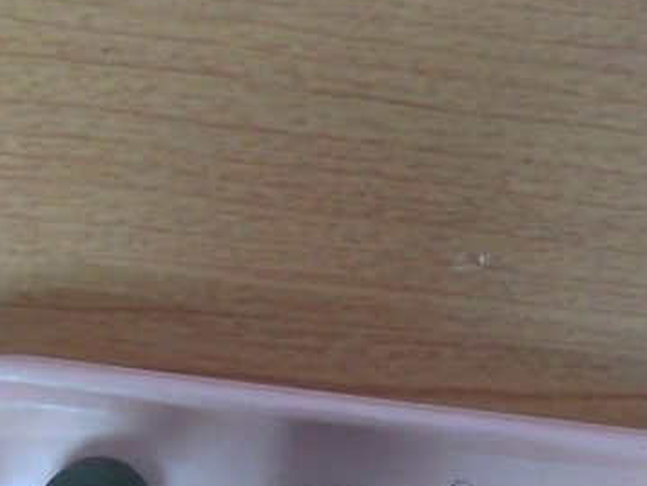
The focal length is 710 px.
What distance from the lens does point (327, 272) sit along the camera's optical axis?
102 mm

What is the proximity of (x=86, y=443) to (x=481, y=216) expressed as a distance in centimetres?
6.5

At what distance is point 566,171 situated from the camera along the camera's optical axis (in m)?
0.100

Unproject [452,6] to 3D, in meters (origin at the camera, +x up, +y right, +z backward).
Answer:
(0.032, 0.018, -0.098)

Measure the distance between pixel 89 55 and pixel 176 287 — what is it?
33 mm

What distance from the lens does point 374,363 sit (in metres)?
0.103

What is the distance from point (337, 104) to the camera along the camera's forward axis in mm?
99

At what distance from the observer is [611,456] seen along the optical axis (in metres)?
0.101

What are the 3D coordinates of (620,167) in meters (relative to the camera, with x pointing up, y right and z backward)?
(0.011, 0.042, -0.100)

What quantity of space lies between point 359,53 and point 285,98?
1.2 cm

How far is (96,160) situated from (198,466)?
0.046 m

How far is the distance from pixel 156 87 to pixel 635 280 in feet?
0.240

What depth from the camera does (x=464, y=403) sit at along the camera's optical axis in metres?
0.104

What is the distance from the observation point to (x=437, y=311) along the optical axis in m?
0.102

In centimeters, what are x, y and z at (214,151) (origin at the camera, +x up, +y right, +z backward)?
(1.2, -1.5, -10.0)

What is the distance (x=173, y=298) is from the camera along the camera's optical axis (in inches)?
4.02

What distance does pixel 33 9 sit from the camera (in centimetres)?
9.8
